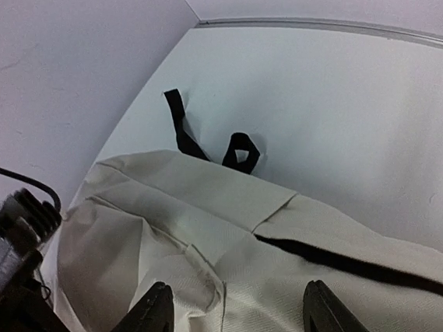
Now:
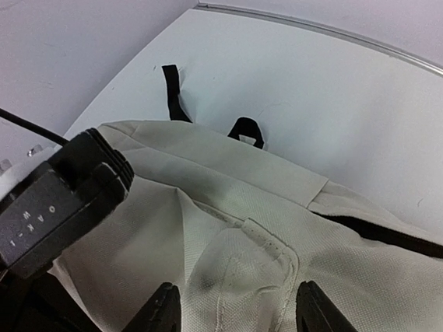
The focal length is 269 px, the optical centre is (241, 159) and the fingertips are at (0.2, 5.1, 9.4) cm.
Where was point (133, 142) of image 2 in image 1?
[121, 176]
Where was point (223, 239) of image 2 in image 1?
[160, 266]
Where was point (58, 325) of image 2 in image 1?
out of view
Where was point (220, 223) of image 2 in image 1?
[171, 250]
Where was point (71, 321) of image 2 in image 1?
out of view
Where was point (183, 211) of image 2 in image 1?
[141, 239]
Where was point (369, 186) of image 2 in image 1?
[371, 186]
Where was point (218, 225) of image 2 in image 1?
[161, 253]
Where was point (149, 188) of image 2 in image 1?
[123, 220]
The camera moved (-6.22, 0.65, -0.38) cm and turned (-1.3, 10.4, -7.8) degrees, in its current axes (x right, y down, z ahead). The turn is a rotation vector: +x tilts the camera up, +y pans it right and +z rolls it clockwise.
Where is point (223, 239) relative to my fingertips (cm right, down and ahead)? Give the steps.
In image 1: (160, 266)
Lens distortion: large, but it mostly cancels out here
With the camera's turn undone = (160, 266) rotated by (1.3, -10.4, 7.8) degrees = (89, 251)
Shift in x = 89 − 223 = -134 px
Pixels from centre = 89 − 241 = -152 px
Depth = (focal length × move right − pixels from centre × move ahead) ÷ shift = (269 × (-6.22) − (-152) × (-0.38)) ÷ (-134) = (-1673.18 − 57.76) ÷ (-134) = -1730.94 ÷ (-134) = 12.9 cm
Right of the camera ≈ -0.9 cm
Down from the camera ≈ 4.0 cm
From the fingertips = (right, down, depth) − fingertips = (-0.9, 4.0, 12.9) − (0.2, 5.1, 9.4) = (-1.1, -1.1, 3.5) cm
Between the fingers? no
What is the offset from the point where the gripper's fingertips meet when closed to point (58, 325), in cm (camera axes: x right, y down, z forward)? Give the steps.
In image 1: out of view, so can't triangulate
Depth by eye ≈ 7.9 cm
Right of the camera ≈ -7.7 cm
Down from the camera ≈ 7.0 cm
From the fingertips = (right, down, depth) − fingertips = (-7.7, 7.0, 7.9) − (0.2, 5.1, 9.4) = (-7.9, 1.9, -1.5) cm
Between the fingers? no
